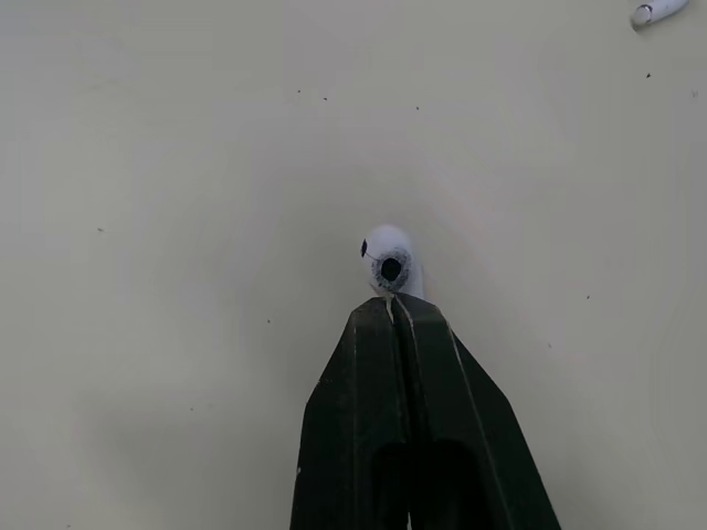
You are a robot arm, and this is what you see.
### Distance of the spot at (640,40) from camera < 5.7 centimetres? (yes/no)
no

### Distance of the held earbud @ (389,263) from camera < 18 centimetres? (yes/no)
yes

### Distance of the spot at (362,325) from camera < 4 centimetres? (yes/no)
no

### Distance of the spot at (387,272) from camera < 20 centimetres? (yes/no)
yes

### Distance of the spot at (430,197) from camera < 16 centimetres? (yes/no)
yes

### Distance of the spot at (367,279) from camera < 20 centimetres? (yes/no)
yes

